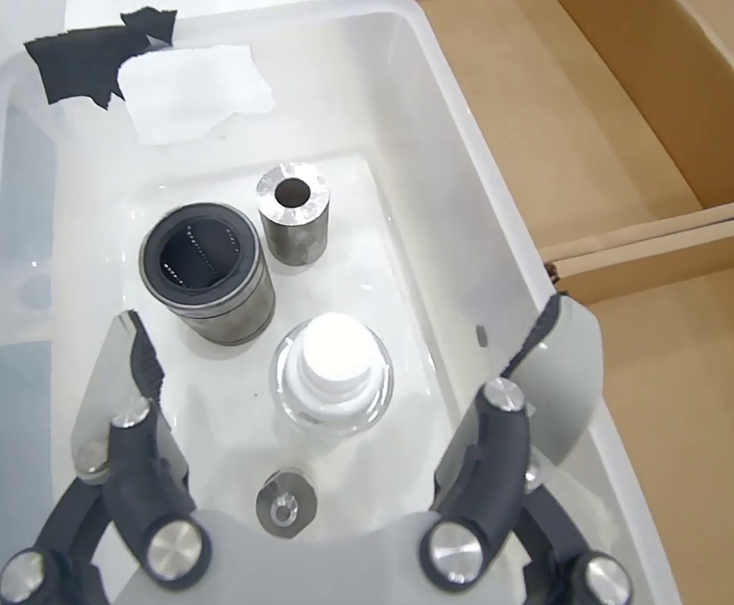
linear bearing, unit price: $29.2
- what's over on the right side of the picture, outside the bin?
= open cardboard boxes
- In terms of distance from the camera, by what margin does the spot at (707, 446) exceed the spot at (429, 137)? (Unit: meters) Leave out the unit.
= 0.040
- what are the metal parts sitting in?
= they're sitting in a white plastic bin.
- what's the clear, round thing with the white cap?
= it's a clear bottle with a white cap, seen from above.
- Please tell me the depth of the spot at (338, 303) as seen from the camera. (Unit: meters) Leave out the unit.
= 0.226
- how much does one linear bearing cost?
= one linear bearing costs $29.2.
- How do the spot at (238, 574) and the grey steel bushing seen at (292, 212) compare, which is closer to the camera?
= spot at (238, 574)
